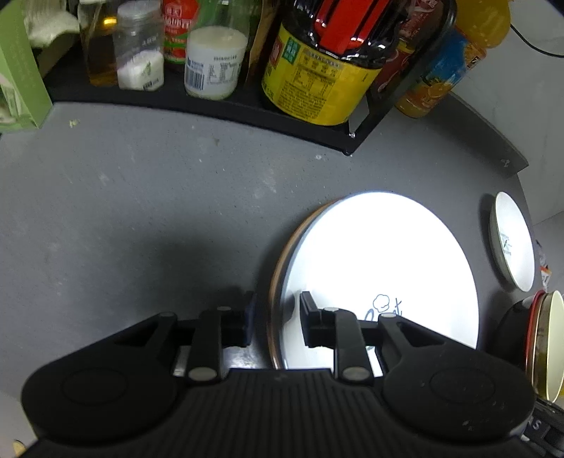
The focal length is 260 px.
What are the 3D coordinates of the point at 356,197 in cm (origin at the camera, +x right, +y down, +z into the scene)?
(5.4, -2.8, 18.1)

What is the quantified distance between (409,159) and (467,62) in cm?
16.3

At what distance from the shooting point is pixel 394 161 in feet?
0.927

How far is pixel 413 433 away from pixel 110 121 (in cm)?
28.7

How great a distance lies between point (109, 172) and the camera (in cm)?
17.9

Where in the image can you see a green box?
(18,78)

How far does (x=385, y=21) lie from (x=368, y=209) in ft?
0.503

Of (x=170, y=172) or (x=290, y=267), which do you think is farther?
(x=170, y=172)

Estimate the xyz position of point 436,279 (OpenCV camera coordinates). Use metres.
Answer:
(0.141, 0.040, 0.206)

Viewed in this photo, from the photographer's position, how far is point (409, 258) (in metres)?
0.211

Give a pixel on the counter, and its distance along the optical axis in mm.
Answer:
(141, 197), 183 mm

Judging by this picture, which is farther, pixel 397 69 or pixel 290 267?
pixel 397 69

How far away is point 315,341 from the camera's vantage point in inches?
4.17

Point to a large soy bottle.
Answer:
(328,63)

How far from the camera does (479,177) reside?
35.9 centimetres

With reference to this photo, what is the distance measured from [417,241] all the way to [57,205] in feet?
1.014

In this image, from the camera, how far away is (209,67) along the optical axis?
181 mm

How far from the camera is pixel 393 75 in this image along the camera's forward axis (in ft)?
0.942

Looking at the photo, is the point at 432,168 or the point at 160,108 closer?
the point at 160,108

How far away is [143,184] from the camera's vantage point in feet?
0.612
